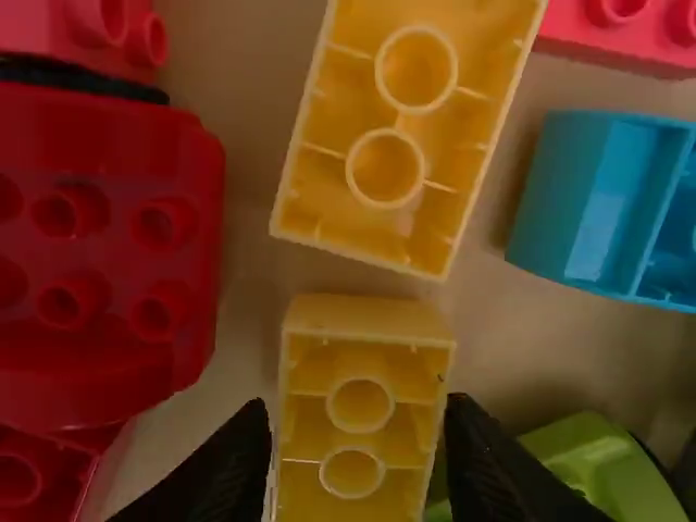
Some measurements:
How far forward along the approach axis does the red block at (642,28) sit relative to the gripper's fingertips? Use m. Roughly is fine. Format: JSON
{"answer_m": 0.02}

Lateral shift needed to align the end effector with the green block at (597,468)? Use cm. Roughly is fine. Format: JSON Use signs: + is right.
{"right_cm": 5}

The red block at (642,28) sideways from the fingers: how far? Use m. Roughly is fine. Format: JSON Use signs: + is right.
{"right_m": 0.05}

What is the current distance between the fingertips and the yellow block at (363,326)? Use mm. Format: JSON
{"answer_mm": 26}

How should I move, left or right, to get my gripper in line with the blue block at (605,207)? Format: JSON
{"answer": "right"}

